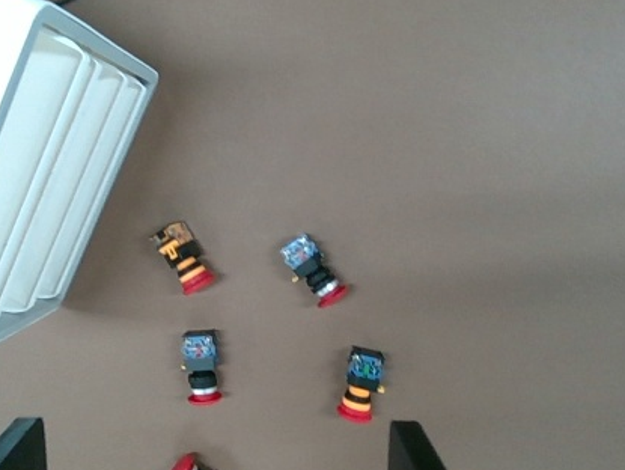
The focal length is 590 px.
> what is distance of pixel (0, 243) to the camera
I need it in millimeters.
432 millimeters.
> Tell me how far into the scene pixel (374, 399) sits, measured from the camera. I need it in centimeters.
65.8 centimeters.
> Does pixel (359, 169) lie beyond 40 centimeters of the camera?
Yep.
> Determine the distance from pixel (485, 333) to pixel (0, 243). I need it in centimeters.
49.2 centimeters.
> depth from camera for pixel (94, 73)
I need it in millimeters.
458 millimeters.
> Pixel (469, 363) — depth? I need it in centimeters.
65.6 centimeters.
